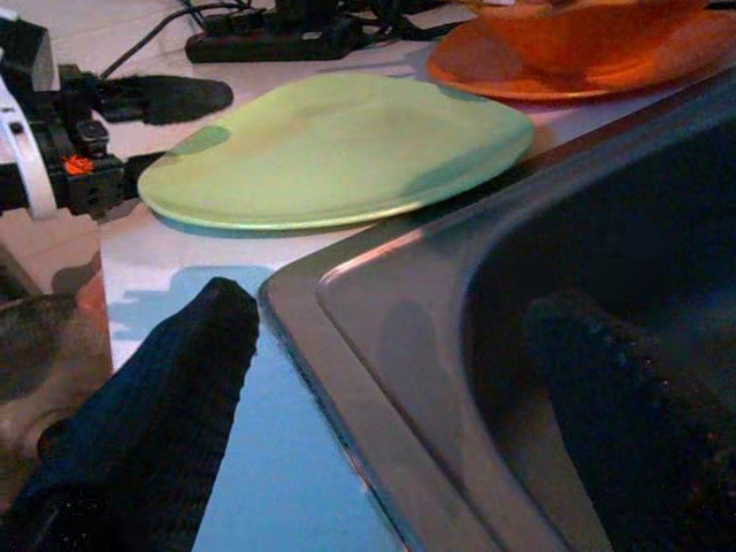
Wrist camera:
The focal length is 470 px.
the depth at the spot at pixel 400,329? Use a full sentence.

The z-distance from the camera to the spot at pixel 400,329 is 17.9 cm.

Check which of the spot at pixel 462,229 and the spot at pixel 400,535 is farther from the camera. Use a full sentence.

Comparing how far the spot at pixel 462,229 and the spot at pixel 400,535 are from the camera, the farther is the spot at pixel 462,229.

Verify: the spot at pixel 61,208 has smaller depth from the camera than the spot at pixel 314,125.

yes

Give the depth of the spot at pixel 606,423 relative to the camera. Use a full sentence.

The camera sees the spot at pixel 606,423 at a depth of 7.3 cm.

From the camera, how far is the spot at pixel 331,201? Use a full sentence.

The distance between the lens and the spot at pixel 331,201 is 25.5 cm.

